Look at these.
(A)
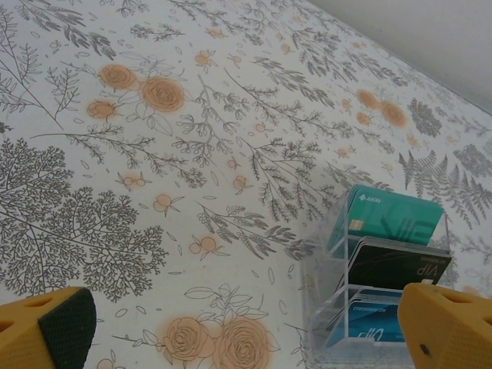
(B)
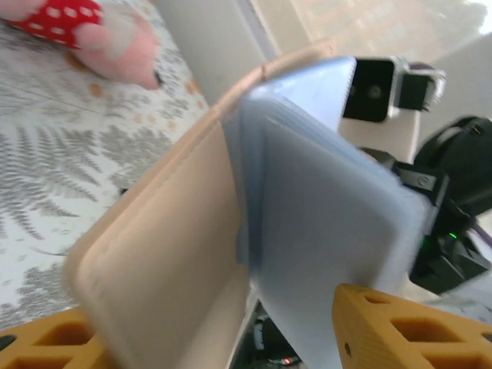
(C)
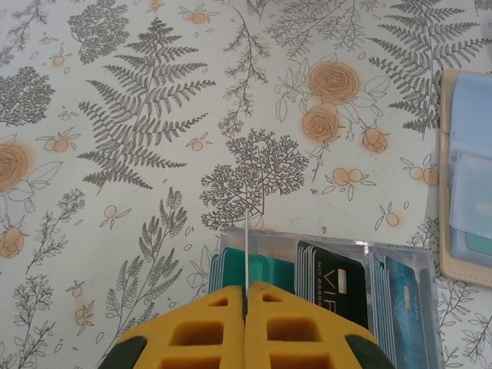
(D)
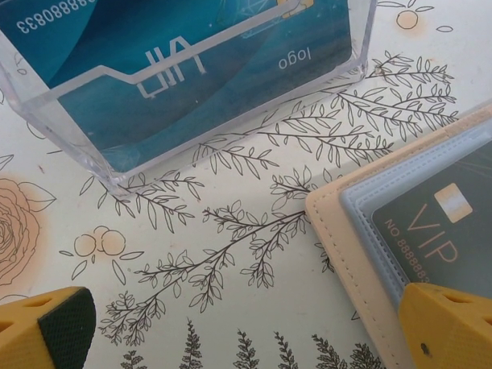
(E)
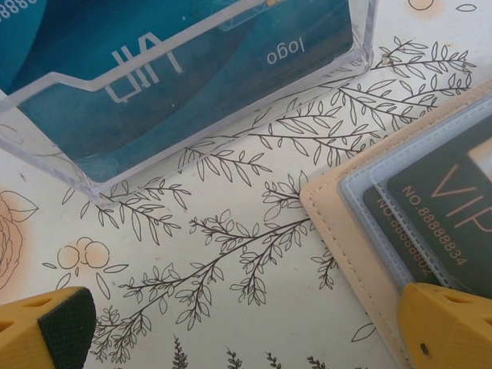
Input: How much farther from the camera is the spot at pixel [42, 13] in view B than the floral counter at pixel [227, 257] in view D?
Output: 7.1 inches
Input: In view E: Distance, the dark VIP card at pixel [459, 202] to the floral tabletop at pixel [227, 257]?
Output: around 2.8 inches
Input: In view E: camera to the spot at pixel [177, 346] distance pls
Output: around 4.1 inches
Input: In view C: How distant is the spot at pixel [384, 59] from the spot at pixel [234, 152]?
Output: around 5.7 inches
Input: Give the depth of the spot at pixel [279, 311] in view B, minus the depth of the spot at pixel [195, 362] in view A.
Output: -3.1 inches
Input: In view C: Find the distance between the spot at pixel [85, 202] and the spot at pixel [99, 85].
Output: around 3.8 inches
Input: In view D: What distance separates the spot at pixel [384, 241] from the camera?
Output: around 4.1 inches
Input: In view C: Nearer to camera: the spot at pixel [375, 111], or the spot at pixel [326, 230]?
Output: the spot at pixel [326, 230]
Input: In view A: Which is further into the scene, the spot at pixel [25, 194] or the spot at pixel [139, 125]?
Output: the spot at pixel [139, 125]
